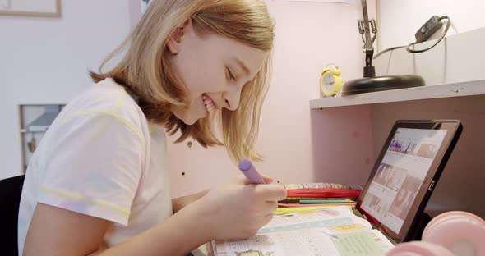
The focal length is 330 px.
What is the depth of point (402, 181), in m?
0.564
